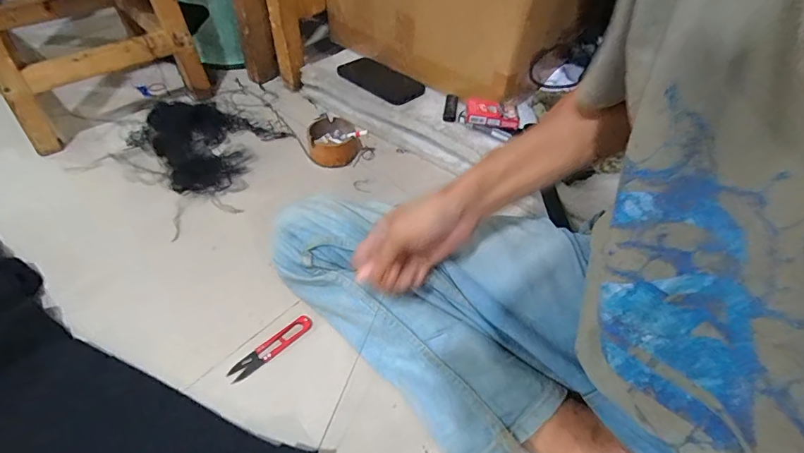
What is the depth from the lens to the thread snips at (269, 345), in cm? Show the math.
Edges: (228, 376), (310, 317)
Physical span across the line of sight ~ 12.0 cm
Span in pixels = sqrt((310 - 228)**2 + (376 - 317)**2) = 101 px
Focal length ~ 440 px
Depth = focal length * physical span / span in pixels = 440 * 12.0 / 101 = 52.3 cm
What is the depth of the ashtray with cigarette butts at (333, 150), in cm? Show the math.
Edges: (308, 144), (362, 144)
Physical span across the line of sight ~ 9.4 cm
Span in pixels = 362 - 308 = 54 px
Depth = focal length * physical span / span in pixels = 440 * 9.4 / 54 = 76.6 cm
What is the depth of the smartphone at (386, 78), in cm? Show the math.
Edges: (345, 63), (415, 98)
Physical span across the line of sight ~ 14.8 cm
Span in pixels = sqrt((415 - 345)**2 + (98 - 63)**2) = 78 px
Depth = focal length * physical span / span in pixels = 440 * 14.8 / 78 = 83.5 cm
